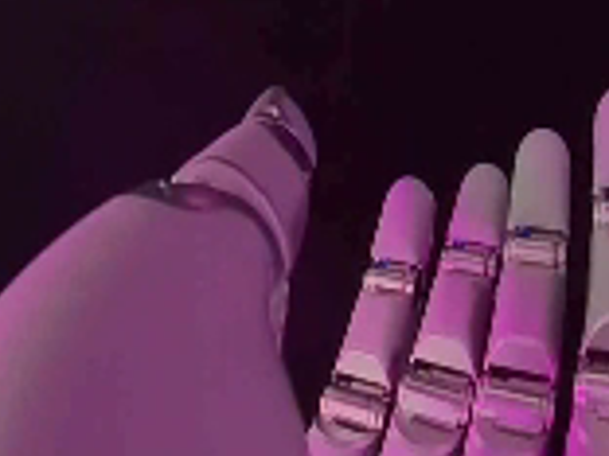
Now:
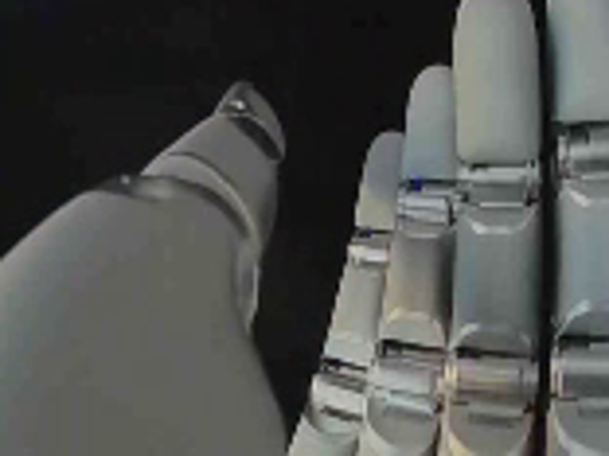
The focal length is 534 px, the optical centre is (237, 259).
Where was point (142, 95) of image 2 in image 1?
[197, 6]
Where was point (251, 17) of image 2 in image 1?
out of view
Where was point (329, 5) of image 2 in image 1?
out of view
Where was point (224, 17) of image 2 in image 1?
out of view
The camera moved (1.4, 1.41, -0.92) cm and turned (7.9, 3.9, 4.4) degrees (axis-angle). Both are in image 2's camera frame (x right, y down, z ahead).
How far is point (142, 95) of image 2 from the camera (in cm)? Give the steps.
Match in image 1: (197, 6)
Lens distortion: too large to triangulate
Depth ≈ 75.5 cm
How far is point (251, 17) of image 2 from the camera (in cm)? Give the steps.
Match in image 1: out of view, so can't triangulate
Depth ≈ 74.2 cm
